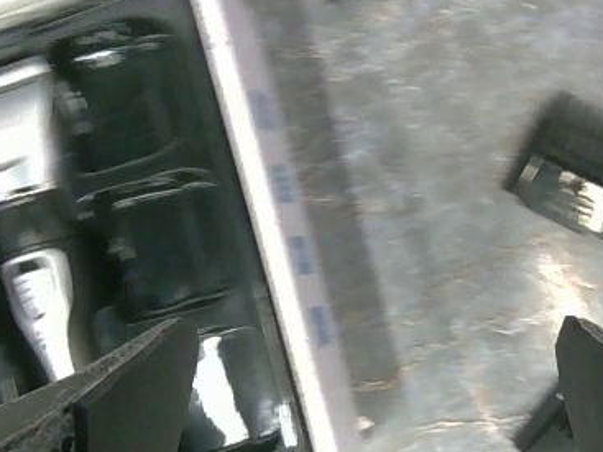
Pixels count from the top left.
- the black-and-silver clipper @ (13,153) L/R of the gripper: left
- jaw tips to the black-and-silver clipper @ (13,153) forward along the approach axis: 11.3 cm
